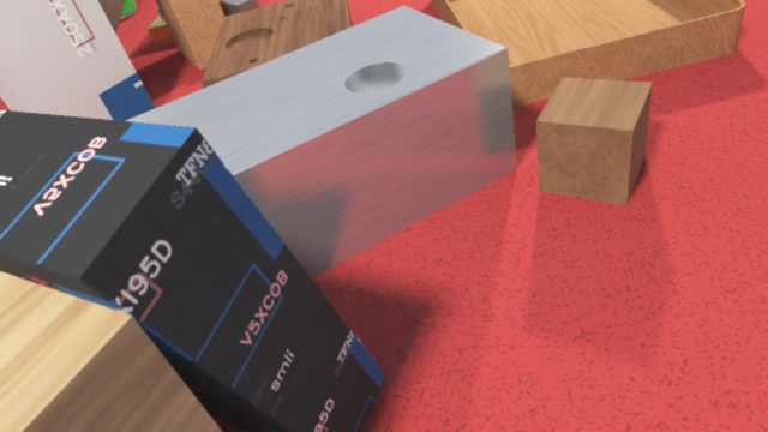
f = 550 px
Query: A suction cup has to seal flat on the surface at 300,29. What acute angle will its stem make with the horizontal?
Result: Approximately 90 deg.
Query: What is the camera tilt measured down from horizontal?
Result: Approximately 39 deg.
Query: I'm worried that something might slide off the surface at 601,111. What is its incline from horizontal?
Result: Approximately 0 deg.
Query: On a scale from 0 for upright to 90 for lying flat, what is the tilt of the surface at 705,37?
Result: Approximately 0 deg.
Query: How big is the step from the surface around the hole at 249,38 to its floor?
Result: Approximately 4 millimeters.
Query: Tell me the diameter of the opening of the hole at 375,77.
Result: Approximately 26 millimeters.
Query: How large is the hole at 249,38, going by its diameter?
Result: Approximately 31 millimeters.
